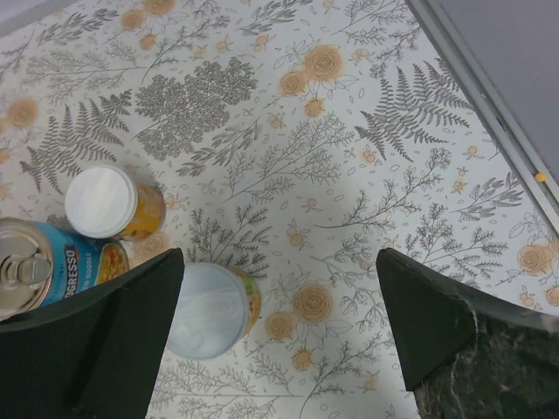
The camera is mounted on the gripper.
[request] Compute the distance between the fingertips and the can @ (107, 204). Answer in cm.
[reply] 21.8
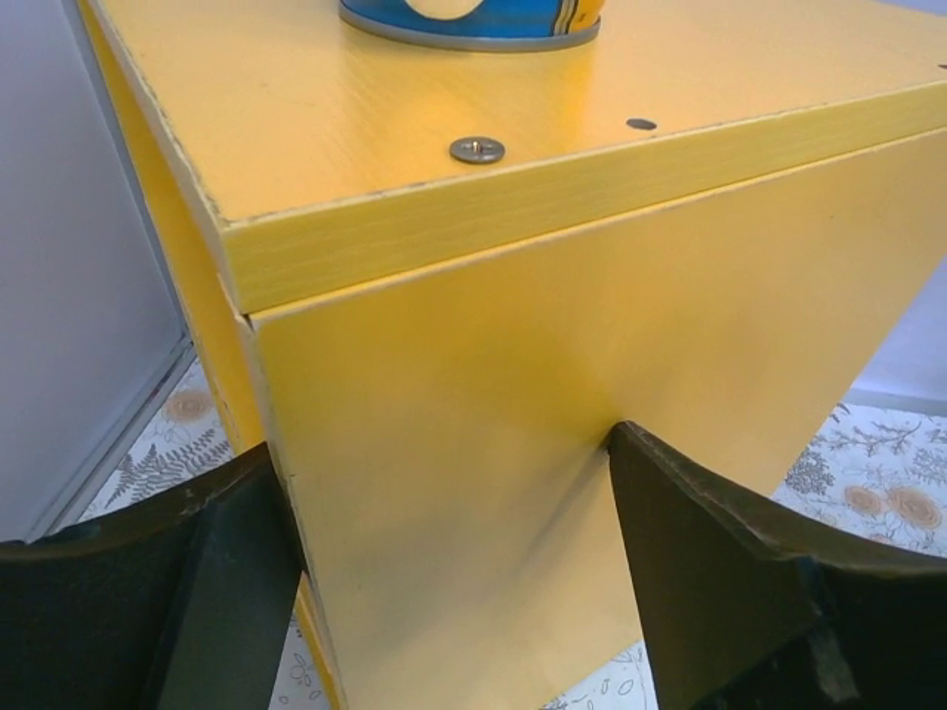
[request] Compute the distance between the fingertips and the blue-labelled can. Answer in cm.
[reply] 9.3
